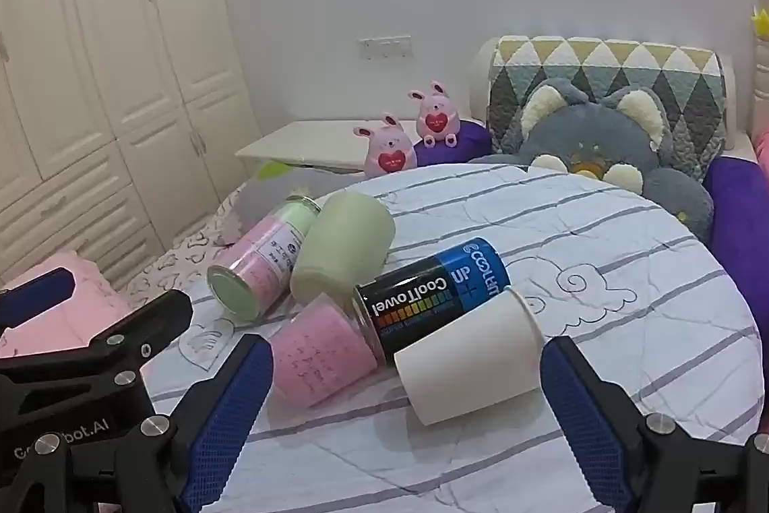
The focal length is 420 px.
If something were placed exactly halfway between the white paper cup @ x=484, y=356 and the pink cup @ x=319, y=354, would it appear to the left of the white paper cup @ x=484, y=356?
yes
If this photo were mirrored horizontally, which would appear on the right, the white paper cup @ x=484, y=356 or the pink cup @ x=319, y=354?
the pink cup
